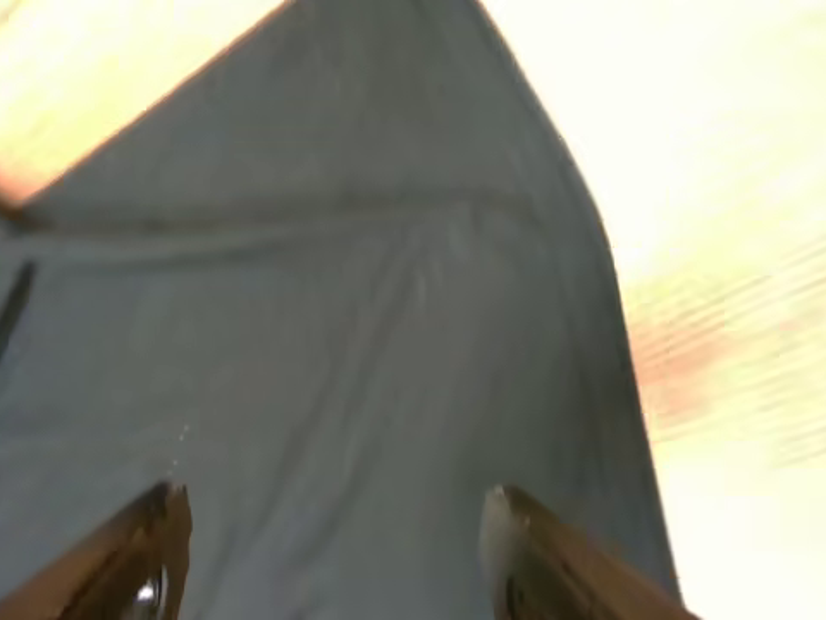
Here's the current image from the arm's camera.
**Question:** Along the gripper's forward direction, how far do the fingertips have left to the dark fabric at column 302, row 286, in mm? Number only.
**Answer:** 209

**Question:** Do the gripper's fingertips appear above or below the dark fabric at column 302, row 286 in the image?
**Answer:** below

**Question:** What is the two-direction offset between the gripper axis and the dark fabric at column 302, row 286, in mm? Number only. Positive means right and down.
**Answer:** (-19, 45)

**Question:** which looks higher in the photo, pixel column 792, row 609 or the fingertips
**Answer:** the fingertips

